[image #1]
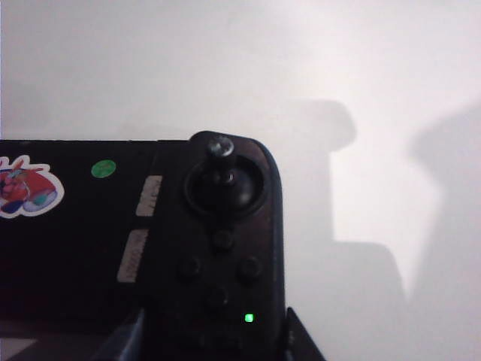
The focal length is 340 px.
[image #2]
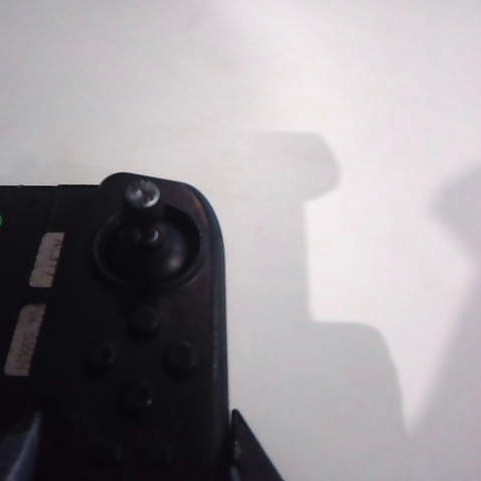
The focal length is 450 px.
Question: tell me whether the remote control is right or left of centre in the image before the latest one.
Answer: Left.

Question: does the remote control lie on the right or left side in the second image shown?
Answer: Left.

